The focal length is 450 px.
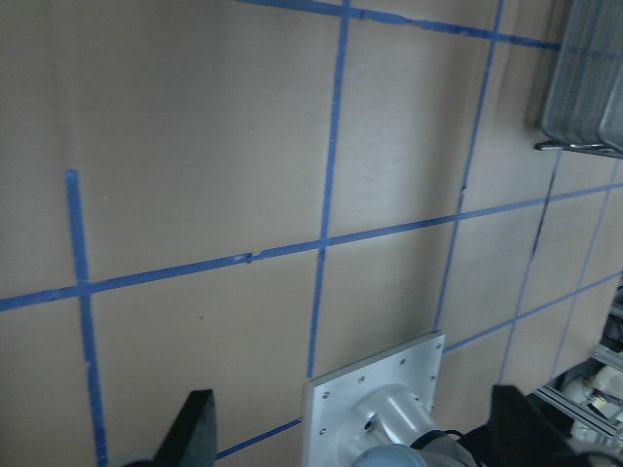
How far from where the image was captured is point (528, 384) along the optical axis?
1014 millimetres

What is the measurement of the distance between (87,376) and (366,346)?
35.7cm

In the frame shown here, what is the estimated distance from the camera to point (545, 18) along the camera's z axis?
24.08 inches

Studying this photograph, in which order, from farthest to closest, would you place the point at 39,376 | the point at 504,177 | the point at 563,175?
the point at 563,175
the point at 504,177
the point at 39,376

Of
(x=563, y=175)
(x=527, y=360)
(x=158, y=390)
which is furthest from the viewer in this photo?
(x=527, y=360)

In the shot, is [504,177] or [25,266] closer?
[25,266]

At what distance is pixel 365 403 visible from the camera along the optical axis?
2.132ft

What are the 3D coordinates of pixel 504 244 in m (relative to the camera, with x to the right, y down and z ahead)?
(0.317, 0.016, 0.752)

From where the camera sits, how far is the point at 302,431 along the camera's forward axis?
607 millimetres

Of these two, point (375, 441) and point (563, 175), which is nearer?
point (375, 441)

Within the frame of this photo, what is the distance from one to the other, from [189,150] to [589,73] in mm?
565

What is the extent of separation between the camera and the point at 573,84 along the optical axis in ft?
2.103

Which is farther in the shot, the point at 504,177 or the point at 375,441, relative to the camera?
the point at 504,177

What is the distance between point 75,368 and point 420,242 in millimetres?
433

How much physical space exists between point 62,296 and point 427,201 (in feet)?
1.429

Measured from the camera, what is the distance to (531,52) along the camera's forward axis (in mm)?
620

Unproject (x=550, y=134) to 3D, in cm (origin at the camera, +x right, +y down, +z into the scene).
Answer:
(35.2, -15.0, 67.2)

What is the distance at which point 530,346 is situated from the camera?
0.950 metres

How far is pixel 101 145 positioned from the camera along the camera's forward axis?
1.145ft

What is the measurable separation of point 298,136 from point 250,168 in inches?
2.35

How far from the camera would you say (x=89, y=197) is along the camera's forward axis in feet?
1.169

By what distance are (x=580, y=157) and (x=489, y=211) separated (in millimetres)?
256

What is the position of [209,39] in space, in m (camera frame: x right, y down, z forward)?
(-0.086, -0.161, 0.370)
